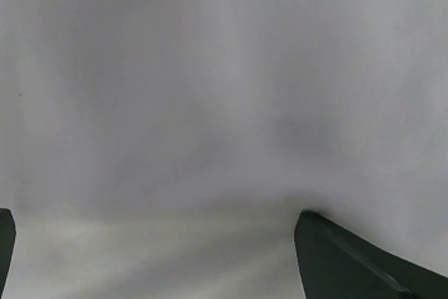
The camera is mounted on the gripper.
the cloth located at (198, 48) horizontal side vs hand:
right
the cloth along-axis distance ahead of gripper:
3.7 cm
